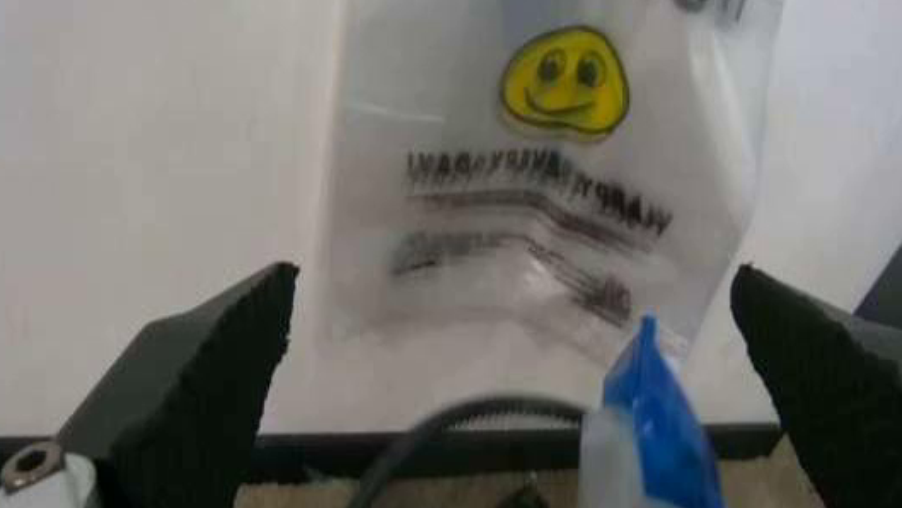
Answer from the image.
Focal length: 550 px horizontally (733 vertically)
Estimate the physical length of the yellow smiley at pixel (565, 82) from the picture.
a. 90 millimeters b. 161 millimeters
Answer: a
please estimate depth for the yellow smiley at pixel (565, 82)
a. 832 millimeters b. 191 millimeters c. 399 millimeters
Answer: c
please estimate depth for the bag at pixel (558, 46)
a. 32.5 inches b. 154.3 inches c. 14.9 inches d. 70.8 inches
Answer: c
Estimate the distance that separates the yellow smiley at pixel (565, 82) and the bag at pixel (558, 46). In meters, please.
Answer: 0.026 meters
